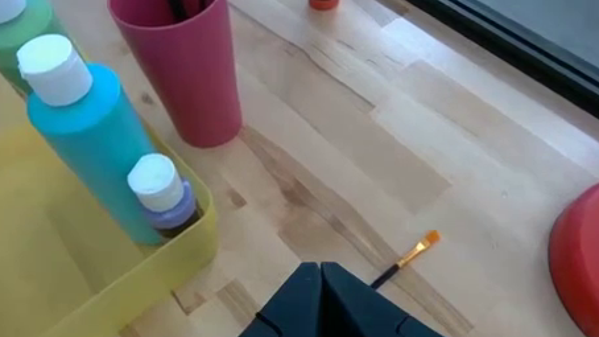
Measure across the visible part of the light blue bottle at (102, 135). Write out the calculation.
Physical size ≈ 4.7 cm
Edges: (68, 165), (133, 108)
Size in the image = √((133 - 68)² + (165 - 108)²) = 86 px
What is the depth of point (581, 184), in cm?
32.8
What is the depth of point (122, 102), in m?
0.22
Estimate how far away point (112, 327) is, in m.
0.29
